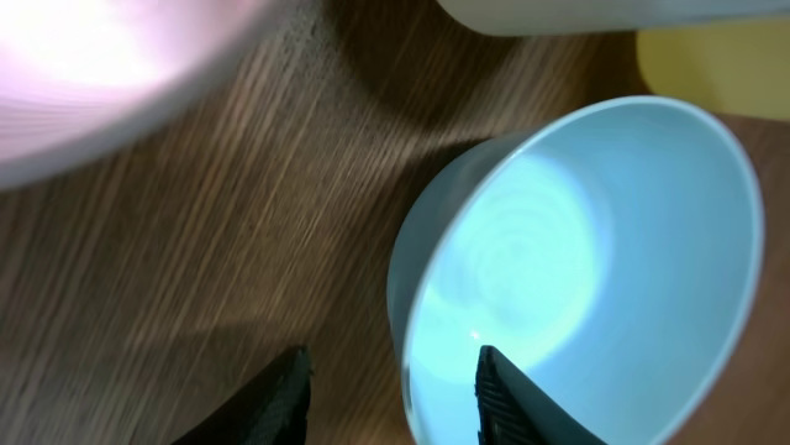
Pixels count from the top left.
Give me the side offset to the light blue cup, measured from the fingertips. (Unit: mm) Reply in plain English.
Probably 75 millimetres right.
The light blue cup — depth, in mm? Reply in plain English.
The light blue cup sits about 163 millimetres away.
